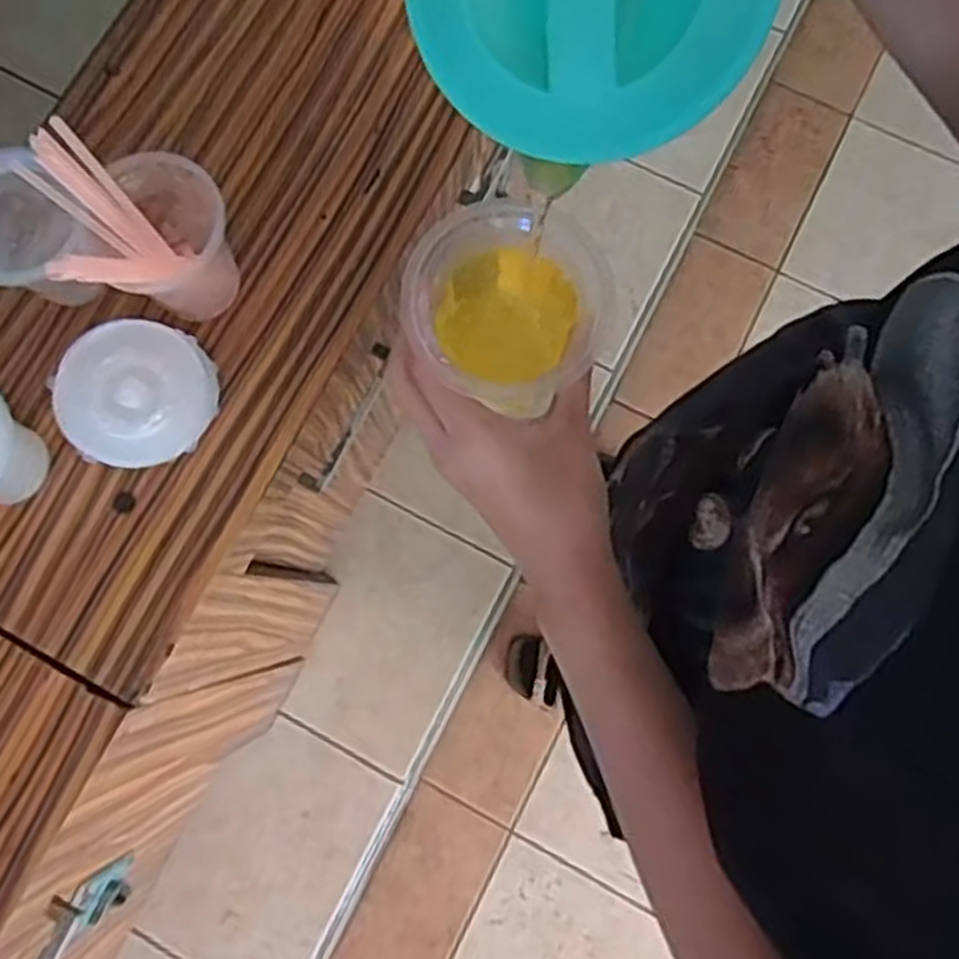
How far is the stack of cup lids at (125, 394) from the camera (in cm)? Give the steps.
Edges: (50, 394), (219, 394)
Actual span ≈ 11.2 cm
Span in pixels = 219 - 50 = 169 px
Focal length ≈ 910 px
Distance from the camera = focal length * actual span / span in pixels = 910 * 11.2 / 169 = 60.3 cm
